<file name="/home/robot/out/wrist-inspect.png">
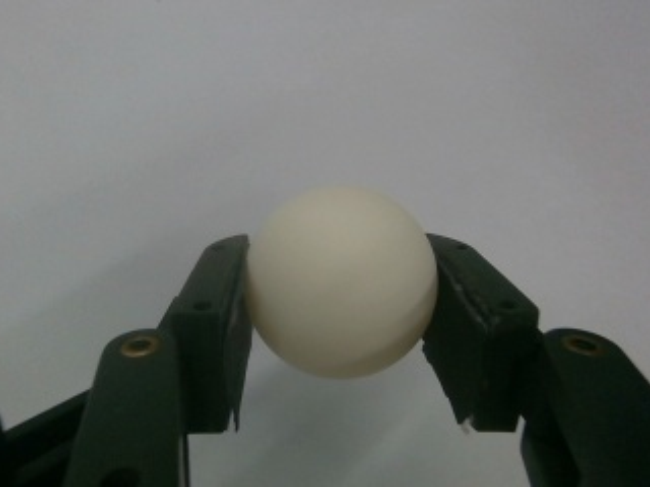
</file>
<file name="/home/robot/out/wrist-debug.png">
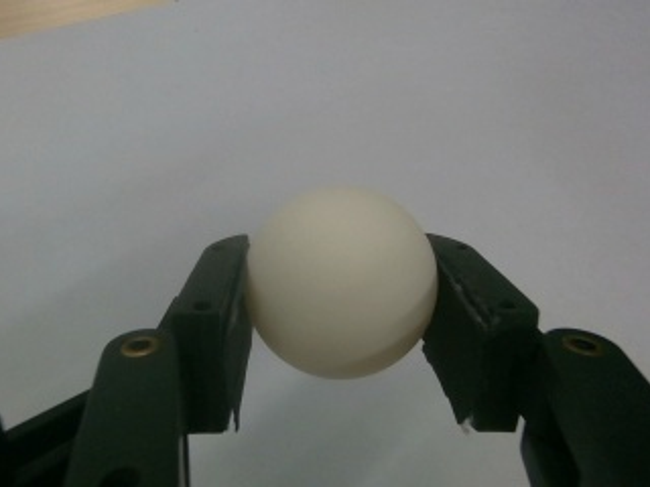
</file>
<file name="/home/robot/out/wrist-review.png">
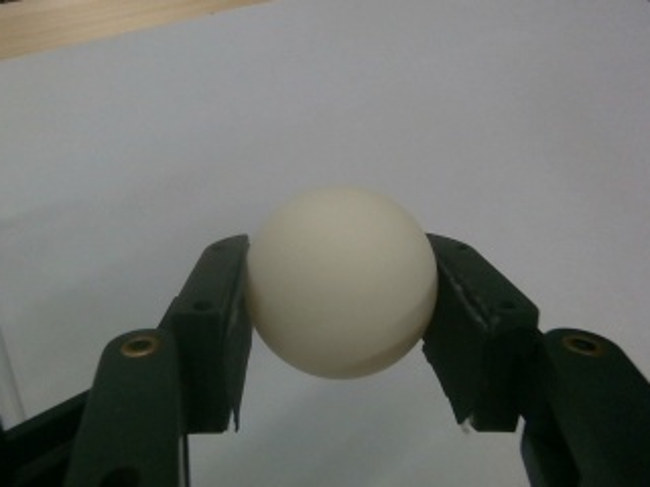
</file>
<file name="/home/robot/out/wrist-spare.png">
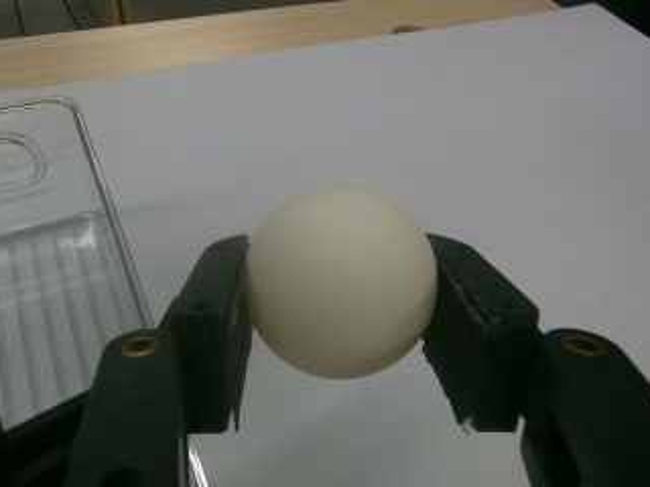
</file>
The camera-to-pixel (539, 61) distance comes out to 17 inches.
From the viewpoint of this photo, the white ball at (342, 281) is 3 inches away.
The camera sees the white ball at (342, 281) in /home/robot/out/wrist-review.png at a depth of 3 inches.
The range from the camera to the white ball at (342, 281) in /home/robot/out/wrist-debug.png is 3 inches.
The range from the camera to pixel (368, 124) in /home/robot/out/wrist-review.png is 11 inches.
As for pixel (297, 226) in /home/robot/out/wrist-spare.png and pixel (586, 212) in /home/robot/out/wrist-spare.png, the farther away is pixel (586, 212) in /home/robot/out/wrist-spare.png.
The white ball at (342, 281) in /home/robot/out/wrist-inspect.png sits 3 inches from the camera.
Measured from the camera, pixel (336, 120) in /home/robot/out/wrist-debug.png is 10 inches away.
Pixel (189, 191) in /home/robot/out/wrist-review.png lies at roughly 9 inches from the camera.
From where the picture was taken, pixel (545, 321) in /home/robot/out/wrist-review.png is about 9 inches away.
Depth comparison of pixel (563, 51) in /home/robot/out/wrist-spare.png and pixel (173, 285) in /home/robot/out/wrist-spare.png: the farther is pixel (563, 51) in /home/robot/out/wrist-spare.png.
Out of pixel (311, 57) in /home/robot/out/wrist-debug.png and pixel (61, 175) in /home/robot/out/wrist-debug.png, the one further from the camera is pixel (311, 57) in /home/robot/out/wrist-debug.png.
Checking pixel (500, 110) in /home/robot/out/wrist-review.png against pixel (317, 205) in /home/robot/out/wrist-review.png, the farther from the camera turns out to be pixel (500, 110) in /home/robot/out/wrist-review.png.
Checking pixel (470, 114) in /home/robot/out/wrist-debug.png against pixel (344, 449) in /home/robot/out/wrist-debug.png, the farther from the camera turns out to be pixel (470, 114) in /home/robot/out/wrist-debug.png.
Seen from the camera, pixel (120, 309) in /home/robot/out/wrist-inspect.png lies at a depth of 6 inches.
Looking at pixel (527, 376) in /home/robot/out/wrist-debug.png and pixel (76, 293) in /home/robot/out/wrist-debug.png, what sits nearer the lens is pixel (527, 376) in /home/robot/out/wrist-debug.png.
